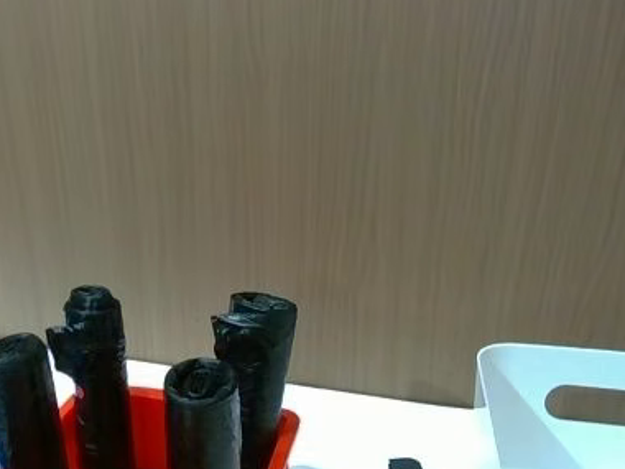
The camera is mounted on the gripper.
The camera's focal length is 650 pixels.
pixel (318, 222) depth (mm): 588
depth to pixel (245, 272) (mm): 618
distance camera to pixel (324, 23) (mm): 538
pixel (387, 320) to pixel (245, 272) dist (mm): 140
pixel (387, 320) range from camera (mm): 604
